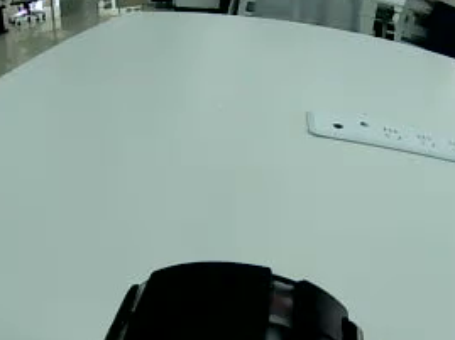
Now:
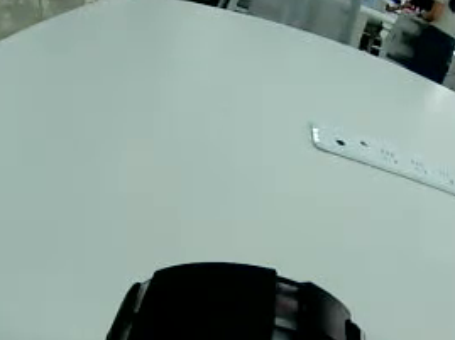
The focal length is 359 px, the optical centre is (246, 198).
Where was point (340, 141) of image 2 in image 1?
[338, 124]
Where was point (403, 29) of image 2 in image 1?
[414, 10]
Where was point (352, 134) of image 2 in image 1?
[352, 116]
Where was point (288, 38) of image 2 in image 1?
[288, 32]
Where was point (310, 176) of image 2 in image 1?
[300, 162]
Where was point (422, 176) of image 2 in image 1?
[428, 149]
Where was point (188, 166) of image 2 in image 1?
[172, 168]
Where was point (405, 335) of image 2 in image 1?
[403, 319]
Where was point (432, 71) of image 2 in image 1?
[449, 48]
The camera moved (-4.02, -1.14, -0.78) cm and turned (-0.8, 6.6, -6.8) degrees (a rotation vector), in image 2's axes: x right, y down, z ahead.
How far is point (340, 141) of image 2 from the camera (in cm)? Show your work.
Match in image 1: (338, 124)
Lens distortion: small
Corrected for the turn = (338, 124) rotated by (0.8, -6.6, 6.8) degrees = (303, 129)
Parallax in x = 303 − 340 = -37 px
Pixels from centre = 303 − 246 = 57 px
Depth = (focal length × move right − pixels from centre × move ahead) / parallax = (359 × (-4.02) − 57 × (-0.78)) / (-37) = (-1443.18 − (-44.46)) / (-37) = -1398.72 / (-37) = 37.8 cm
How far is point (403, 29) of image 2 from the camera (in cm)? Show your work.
Match in image 1: (414, 10)
Lens distortion: too large to triangulate
Depth ≈ 257.5 cm
